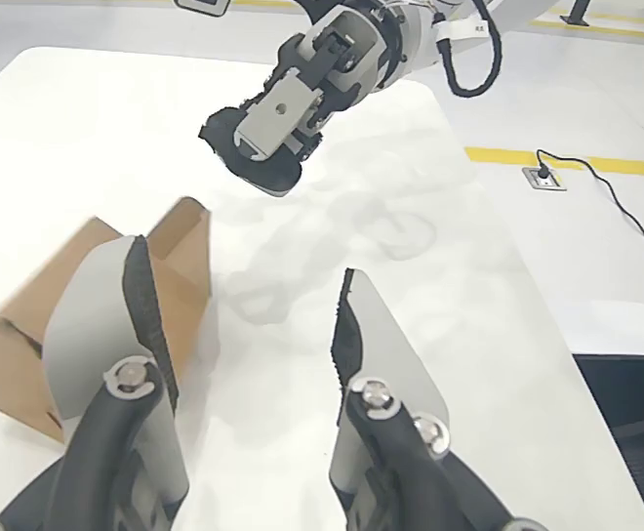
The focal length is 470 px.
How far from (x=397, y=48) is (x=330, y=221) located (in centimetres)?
16.7

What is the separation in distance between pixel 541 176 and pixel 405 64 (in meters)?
1.605

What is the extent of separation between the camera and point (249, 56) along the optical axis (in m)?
2.267

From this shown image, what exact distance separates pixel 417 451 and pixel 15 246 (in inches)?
15.25

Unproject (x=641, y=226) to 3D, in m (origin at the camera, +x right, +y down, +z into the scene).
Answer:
(1.024, -0.123, 1.617)

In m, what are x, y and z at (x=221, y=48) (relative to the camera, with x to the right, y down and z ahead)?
(-0.500, -1.082, 2.305)

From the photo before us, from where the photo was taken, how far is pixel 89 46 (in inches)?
85.67

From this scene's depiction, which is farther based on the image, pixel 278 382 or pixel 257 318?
pixel 257 318

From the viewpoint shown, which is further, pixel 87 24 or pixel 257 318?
pixel 87 24

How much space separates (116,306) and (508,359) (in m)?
0.325

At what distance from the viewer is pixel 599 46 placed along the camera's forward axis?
9.424 feet

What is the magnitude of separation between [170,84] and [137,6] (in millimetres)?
2578

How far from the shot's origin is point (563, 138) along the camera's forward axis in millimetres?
2003

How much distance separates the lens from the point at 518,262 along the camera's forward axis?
0.450m

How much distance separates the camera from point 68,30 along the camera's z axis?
2.287m

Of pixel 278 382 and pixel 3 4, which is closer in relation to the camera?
pixel 278 382

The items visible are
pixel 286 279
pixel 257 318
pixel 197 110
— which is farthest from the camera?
pixel 197 110

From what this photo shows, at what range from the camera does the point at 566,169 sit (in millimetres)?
1825

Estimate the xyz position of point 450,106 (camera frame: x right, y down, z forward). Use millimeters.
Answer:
(545, -679, 2108)

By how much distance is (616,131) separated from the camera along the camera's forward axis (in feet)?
6.900

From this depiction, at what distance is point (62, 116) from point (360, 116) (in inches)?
14.24

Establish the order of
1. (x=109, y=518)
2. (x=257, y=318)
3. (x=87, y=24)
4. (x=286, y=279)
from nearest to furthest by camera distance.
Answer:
(x=109, y=518)
(x=257, y=318)
(x=286, y=279)
(x=87, y=24)

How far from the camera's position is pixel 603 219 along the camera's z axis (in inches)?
63.83
